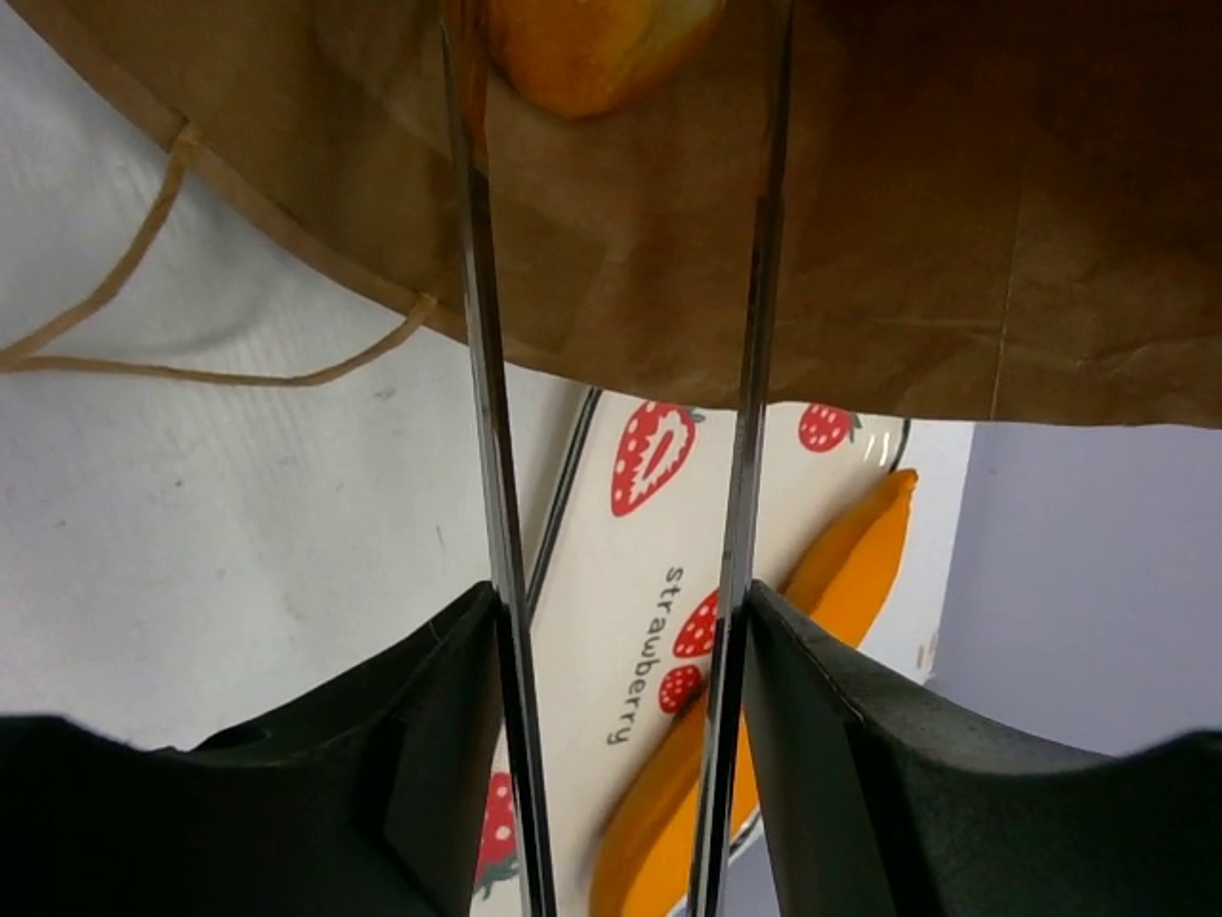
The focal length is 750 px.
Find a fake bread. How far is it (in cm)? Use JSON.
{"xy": [594, 42], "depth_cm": 17.8}
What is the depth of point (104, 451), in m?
0.206
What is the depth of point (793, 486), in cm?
43.0
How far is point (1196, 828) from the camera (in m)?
0.034
